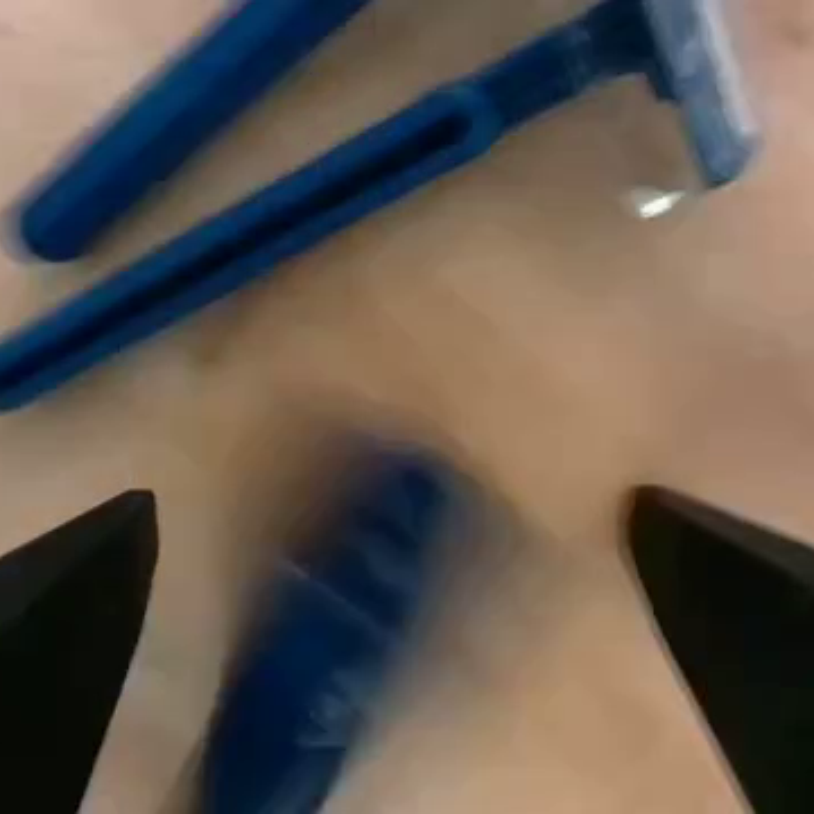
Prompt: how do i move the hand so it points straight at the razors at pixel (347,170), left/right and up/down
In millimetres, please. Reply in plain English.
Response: The offset is 10 millimetres left and 50 millimetres up.

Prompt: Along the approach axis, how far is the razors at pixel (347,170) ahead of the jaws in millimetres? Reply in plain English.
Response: Around 11 millimetres to go.

